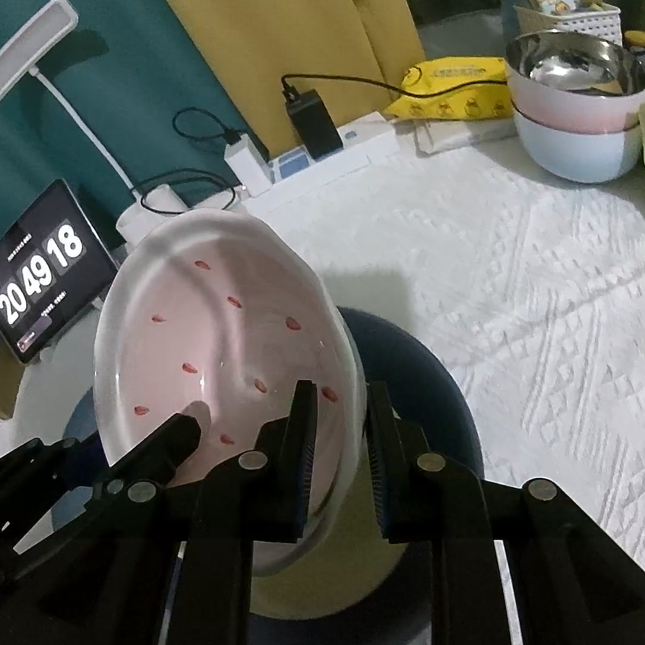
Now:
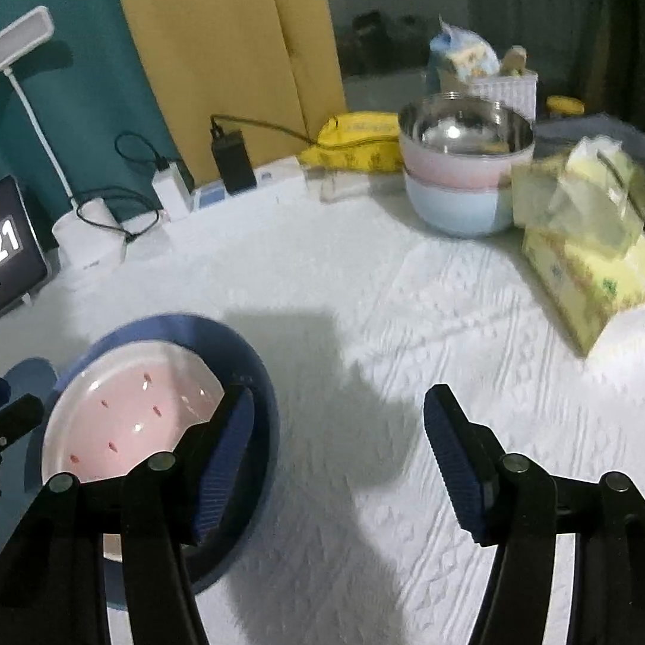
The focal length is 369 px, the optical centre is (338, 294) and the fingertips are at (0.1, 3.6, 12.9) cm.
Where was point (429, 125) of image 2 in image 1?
[533, 65]
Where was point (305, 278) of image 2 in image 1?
[424, 243]
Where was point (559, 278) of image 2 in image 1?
out of view
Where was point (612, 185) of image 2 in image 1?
out of view
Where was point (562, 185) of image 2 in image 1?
out of view
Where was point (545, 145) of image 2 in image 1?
out of view
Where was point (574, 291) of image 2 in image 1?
out of view
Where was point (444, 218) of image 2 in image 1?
[567, 164]
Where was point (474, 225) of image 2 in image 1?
[601, 171]
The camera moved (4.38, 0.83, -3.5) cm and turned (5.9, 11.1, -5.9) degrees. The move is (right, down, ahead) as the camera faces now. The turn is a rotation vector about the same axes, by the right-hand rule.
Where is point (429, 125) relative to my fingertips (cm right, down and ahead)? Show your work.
Same point in image 1: (533, 65)
Lens distortion: too large to triangulate
Depth ≈ 30.1 cm
Right of the camera ≈ 8.3 cm
Down from the camera ≈ -15.3 cm
Offset = (right, down, depth) - fingertips = (8.3, -15.3, 30.1) - (0.1, 3.6, 12.9) = (8.2, -18.9, 17.2) cm
Is that point where the fingertips would close? no
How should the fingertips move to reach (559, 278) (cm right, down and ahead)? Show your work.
Same point in image 1: out of view, so can't triangulate
Depth ≈ 23.1 cm
Right of the camera ≈ 16.0 cm
Down from the camera ≈ -1.1 cm
Offset = (right, down, depth) - fingertips = (16.0, -1.1, 23.1) - (0.1, 3.6, 12.9) = (15.9, -4.7, 10.2) cm
Is that point where the fingertips would close? no
